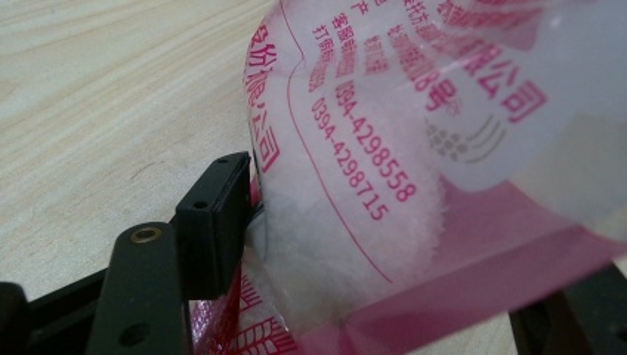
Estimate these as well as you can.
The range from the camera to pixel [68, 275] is 8.9 cm.
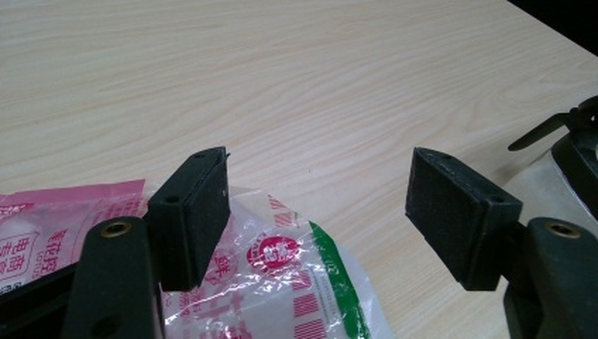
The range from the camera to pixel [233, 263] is 16.9 cm.
